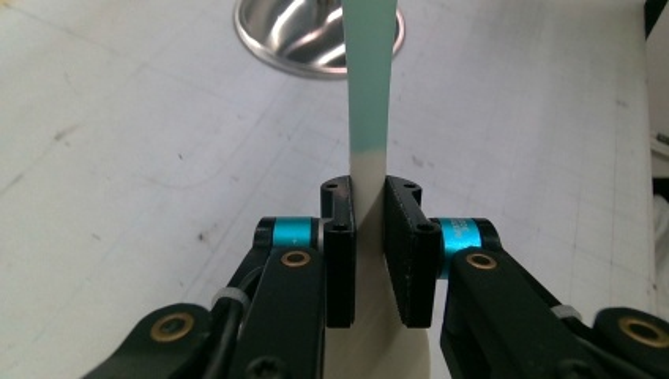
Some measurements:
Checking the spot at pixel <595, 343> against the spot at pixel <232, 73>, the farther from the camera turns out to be the spot at pixel <232, 73>.
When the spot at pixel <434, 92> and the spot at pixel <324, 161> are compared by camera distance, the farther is the spot at pixel <434, 92>.
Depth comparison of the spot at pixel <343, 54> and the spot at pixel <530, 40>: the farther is the spot at pixel <530, 40>.
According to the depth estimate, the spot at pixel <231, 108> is 9.5 inches from the camera.
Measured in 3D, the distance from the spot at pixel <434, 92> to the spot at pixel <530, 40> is 5.1 inches.
